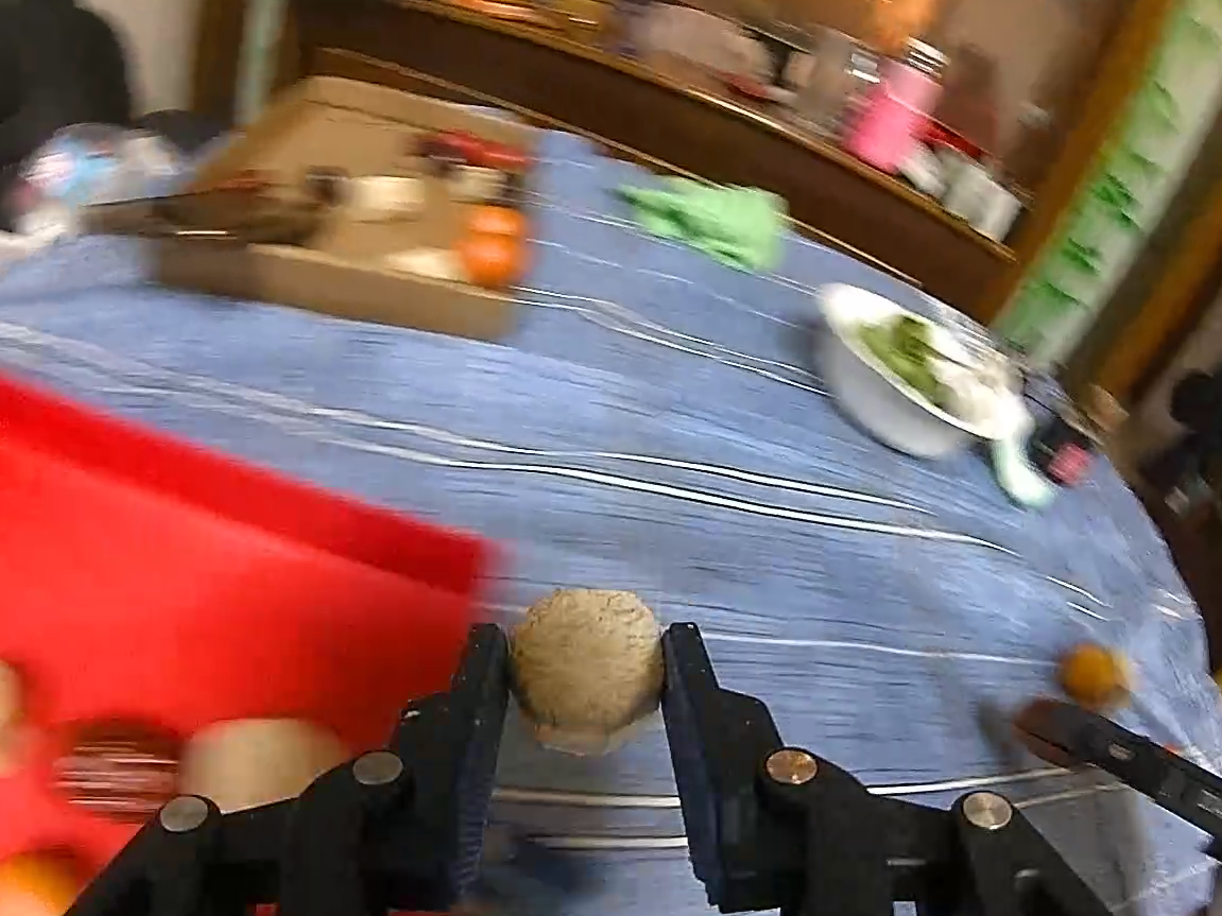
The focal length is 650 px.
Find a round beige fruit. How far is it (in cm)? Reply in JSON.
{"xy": [584, 668], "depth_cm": 11.2}
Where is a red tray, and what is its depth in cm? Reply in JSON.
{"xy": [184, 500], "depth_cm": 20.1}
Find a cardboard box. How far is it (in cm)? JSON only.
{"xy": [374, 213], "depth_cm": 37.0}
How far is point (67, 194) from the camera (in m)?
0.578
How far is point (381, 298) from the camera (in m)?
0.296
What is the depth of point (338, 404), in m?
0.269
